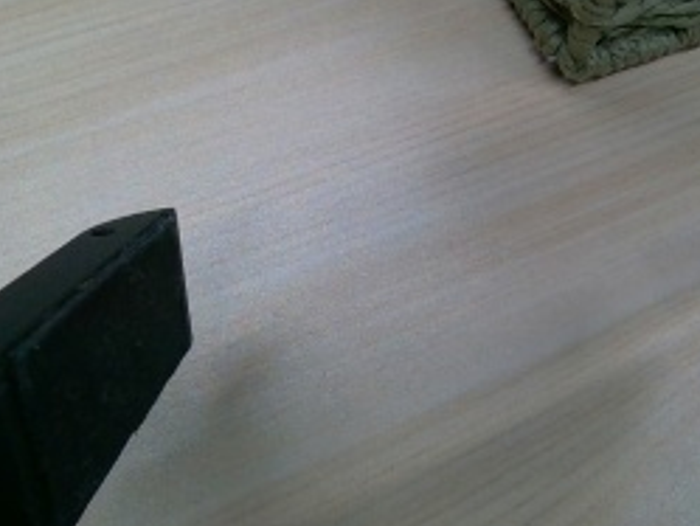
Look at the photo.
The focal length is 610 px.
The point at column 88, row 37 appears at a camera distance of 0.14 m.
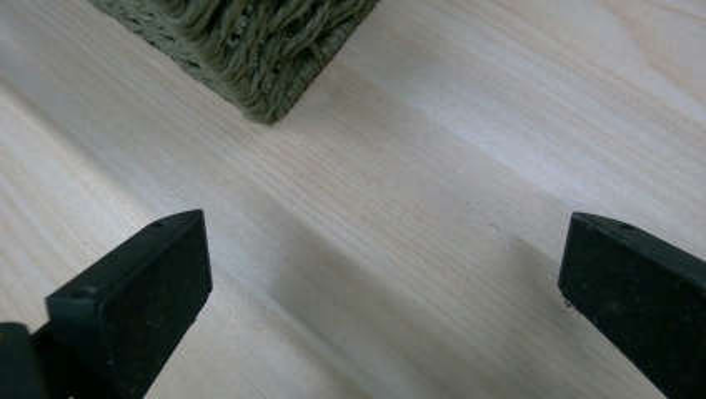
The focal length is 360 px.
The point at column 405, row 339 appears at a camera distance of 0.11 m.
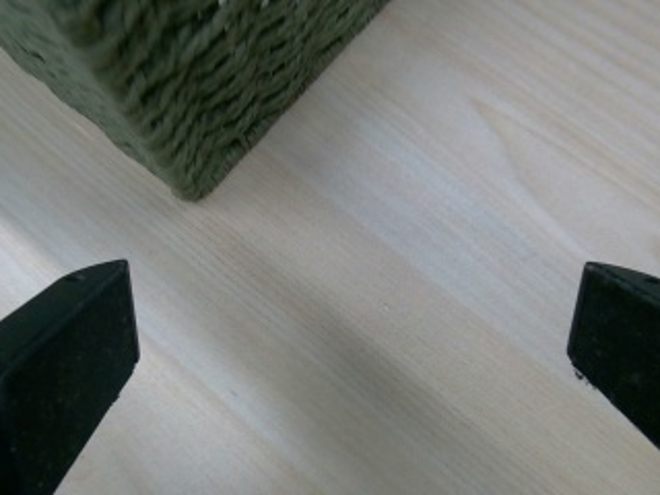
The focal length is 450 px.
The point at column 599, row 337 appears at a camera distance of 0.08 m.
